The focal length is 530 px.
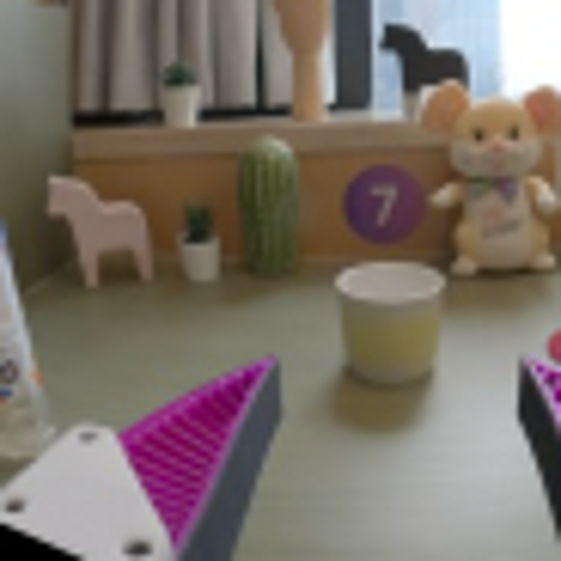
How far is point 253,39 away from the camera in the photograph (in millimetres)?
973

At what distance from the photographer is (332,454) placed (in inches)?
14.97

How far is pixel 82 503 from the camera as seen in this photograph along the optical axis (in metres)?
0.089

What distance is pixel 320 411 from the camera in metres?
0.434

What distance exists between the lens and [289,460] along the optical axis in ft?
1.239

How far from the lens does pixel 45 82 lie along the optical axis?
71.3cm

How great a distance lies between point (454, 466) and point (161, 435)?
0.284 m

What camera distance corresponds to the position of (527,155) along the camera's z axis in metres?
0.609

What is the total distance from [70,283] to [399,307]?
0.527 m

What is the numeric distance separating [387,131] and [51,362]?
53.5 cm

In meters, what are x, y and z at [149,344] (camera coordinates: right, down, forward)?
(-0.143, 0.073, 0.568)

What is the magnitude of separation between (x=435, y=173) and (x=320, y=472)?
50.9 cm

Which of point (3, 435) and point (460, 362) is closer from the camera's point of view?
point (3, 435)

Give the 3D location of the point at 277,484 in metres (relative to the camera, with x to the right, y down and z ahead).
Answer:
(-0.008, 0.143, 0.353)

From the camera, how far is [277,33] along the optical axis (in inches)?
38.43

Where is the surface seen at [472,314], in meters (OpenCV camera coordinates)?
(0.211, 0.043, 0.573)

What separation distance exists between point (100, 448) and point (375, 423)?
0.330m

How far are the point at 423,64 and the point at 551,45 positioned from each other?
0.729 m

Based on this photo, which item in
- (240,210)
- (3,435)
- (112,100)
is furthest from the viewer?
(112,100)

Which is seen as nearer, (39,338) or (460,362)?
(460,362)

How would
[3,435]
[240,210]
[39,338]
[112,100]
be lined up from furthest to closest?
[112,100] > [240,210] > [39,338] > [3,435]

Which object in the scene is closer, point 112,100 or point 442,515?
point 442,515

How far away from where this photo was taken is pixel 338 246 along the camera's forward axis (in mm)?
795
